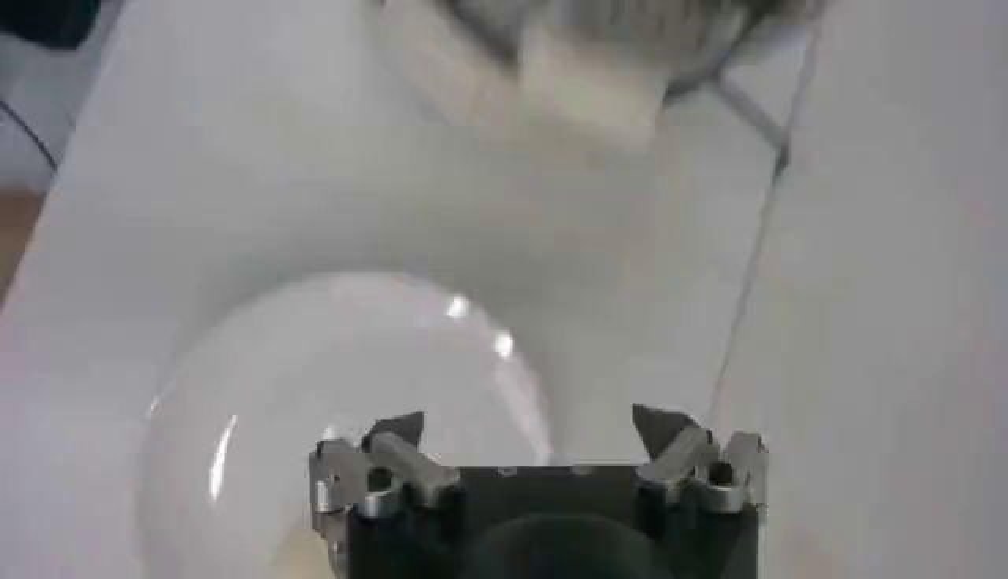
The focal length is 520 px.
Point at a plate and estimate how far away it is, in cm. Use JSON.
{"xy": [358, 348], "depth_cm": 40.6}
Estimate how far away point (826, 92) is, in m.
0.540
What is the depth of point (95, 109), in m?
0.355
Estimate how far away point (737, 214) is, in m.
0.534
